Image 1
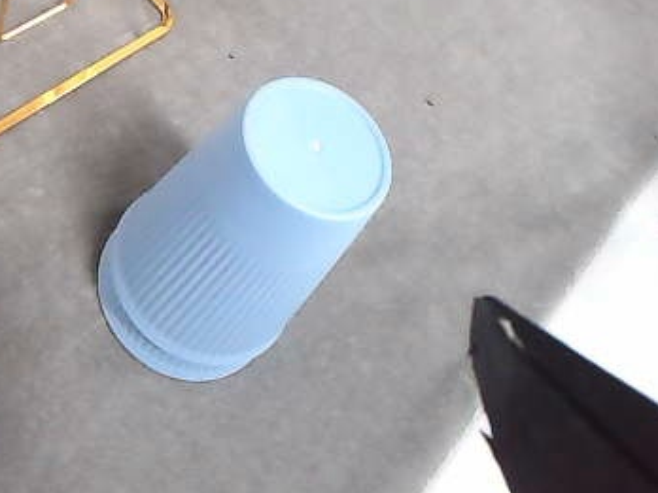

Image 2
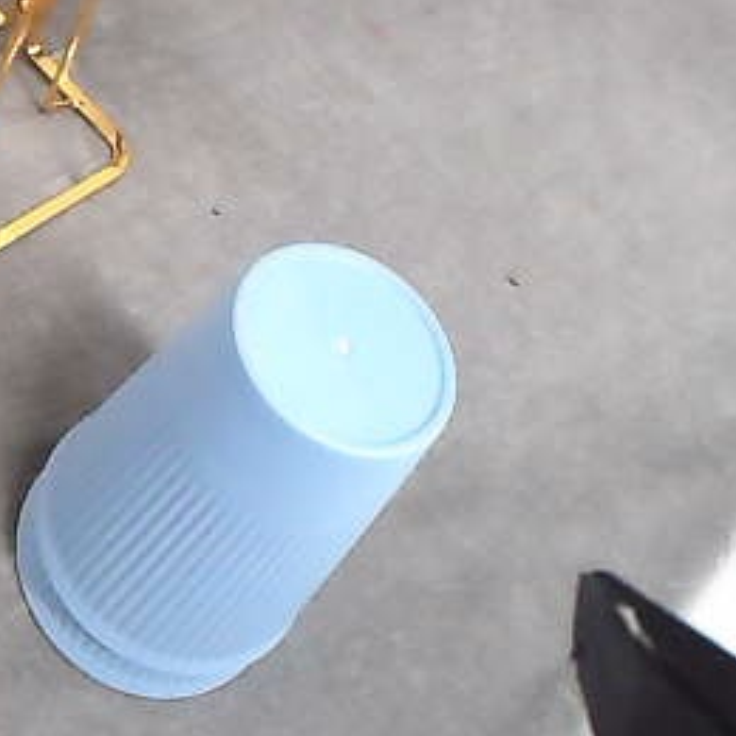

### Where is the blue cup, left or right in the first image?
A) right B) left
B) left

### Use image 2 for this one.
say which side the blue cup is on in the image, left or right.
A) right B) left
B) left

